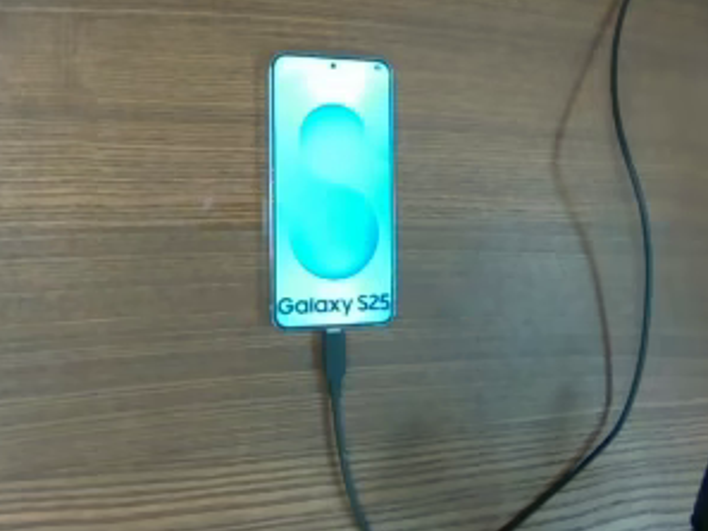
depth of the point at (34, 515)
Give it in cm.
around 37.0 centimetres
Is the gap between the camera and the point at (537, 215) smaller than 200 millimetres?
no
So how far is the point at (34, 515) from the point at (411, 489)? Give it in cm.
around 20.0 centimetres
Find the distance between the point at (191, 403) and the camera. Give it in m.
around 0.398 metres
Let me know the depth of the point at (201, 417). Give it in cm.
around 40.0 centimetres
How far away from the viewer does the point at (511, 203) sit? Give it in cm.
around 47.0 centimetres
